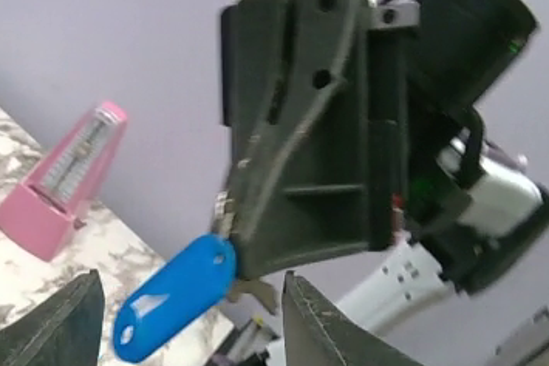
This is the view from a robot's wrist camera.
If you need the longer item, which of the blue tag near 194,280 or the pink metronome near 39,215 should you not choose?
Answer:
The blue tag.
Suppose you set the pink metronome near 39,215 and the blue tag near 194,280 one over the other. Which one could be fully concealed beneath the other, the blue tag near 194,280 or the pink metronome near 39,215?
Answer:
The blue tag.
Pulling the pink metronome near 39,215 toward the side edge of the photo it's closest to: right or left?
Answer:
Left.
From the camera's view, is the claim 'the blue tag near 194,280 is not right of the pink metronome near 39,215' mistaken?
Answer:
Yes.
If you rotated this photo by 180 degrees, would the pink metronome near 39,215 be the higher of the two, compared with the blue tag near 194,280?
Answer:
No.
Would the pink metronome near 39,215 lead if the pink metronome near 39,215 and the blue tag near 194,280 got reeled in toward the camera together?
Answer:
No.
